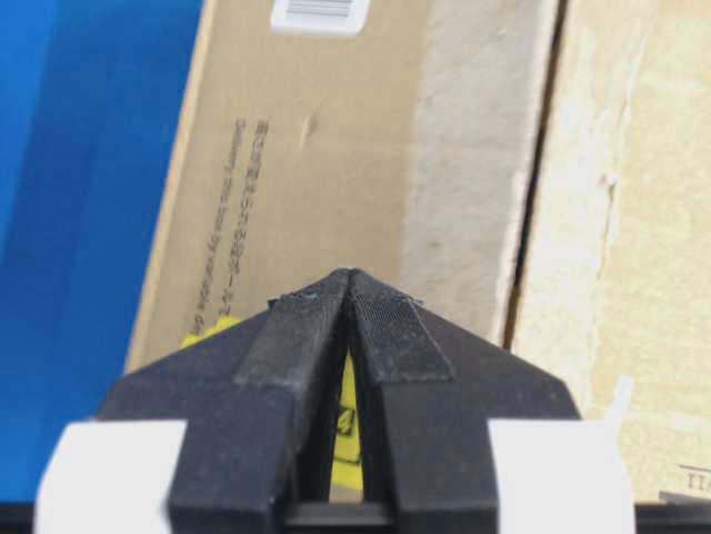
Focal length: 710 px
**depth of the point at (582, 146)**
20.9 centimeters

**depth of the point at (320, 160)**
20.5 centimeters

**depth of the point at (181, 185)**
20.4 centimeters

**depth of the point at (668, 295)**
20.6 centimeters

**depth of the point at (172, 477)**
6.5 centimeters

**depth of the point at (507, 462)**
6.7 centimeters

